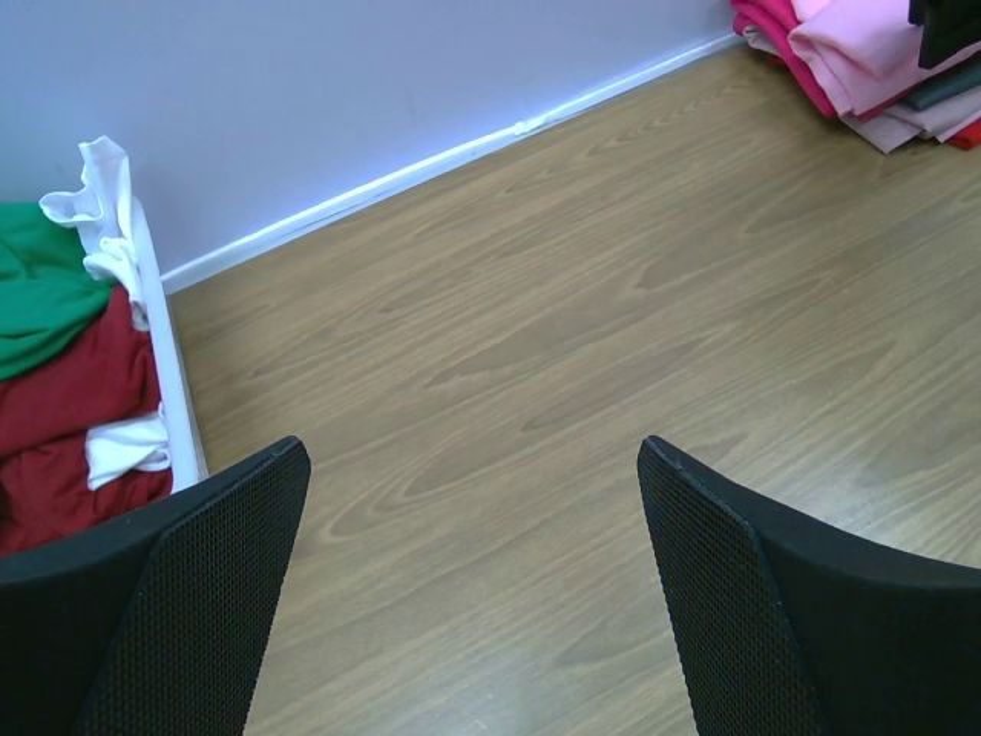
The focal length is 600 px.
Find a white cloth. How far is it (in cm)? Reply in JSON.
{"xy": [124, 445], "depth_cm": 41.8}
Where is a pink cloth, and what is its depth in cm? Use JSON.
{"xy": [860, 45], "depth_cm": 48.6}
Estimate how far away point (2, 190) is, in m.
0.49
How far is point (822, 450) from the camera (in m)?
0.39
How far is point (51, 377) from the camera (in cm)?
40.4
